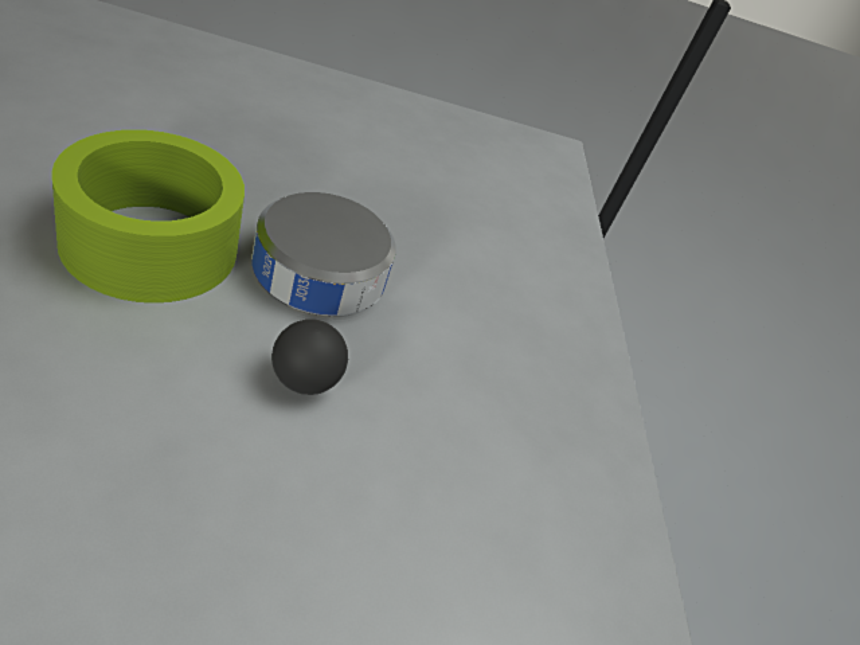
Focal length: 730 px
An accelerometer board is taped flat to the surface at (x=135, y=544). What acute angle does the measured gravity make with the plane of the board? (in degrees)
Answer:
90 degrees
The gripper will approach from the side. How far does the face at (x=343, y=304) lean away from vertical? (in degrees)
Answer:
0 degrees
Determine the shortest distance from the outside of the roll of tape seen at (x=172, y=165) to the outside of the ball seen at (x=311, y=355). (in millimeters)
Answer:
64 millimetres
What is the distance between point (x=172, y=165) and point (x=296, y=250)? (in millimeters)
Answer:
101 millimetres
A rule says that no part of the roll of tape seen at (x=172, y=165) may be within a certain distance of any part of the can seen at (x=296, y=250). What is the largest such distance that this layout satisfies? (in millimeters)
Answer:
9 millimetres
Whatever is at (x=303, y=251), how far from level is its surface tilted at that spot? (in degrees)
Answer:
0 degrees
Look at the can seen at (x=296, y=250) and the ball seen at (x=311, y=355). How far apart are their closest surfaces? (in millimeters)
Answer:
30 millimetres
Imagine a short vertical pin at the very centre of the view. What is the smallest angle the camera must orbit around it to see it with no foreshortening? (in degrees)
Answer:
41 degrees
